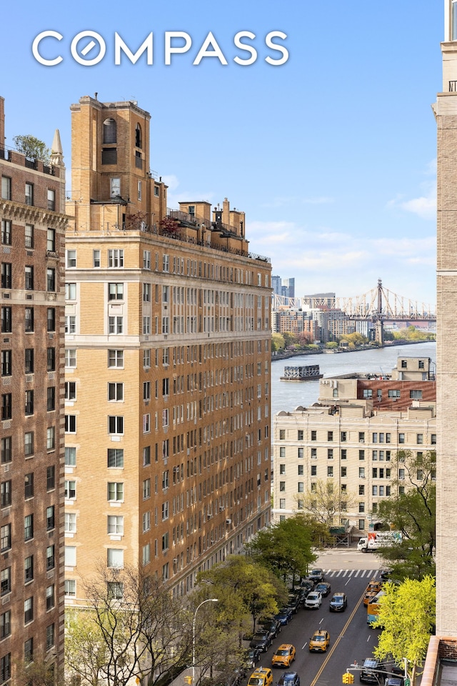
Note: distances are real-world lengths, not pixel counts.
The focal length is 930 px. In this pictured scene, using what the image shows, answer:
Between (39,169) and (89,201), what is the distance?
1924cm

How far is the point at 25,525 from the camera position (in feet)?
181

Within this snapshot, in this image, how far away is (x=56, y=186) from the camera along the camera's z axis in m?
59.6

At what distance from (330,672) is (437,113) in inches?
1769

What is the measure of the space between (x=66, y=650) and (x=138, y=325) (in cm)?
2518

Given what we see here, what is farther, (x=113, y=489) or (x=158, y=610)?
(x=113, y=489)

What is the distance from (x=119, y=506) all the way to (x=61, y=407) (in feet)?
51.2

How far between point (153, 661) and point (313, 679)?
21463 mm

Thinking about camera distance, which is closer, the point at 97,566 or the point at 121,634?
the point at 121,634

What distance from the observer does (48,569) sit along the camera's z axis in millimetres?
57938

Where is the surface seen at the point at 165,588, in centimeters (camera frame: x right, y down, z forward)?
(-503, 1953, 7406)

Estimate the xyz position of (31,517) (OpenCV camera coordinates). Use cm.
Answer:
(-1185, 1047, 5600)

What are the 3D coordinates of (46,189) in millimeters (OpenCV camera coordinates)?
(-11385, -9558, 58031)

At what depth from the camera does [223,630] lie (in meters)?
72.9

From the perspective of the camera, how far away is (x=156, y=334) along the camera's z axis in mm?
77312

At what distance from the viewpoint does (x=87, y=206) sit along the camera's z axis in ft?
250

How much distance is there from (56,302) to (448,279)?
83.1 feet

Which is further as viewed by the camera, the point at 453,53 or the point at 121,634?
the point at 121,634

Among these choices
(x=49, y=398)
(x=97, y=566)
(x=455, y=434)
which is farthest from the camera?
(x=97, y=566)

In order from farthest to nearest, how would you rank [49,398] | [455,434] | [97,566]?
1. [97,566]
2. [49,398]
3. [455,434]

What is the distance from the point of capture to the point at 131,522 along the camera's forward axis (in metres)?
72.2

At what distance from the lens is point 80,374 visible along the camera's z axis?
2904 inches

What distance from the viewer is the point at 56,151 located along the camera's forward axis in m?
59.7
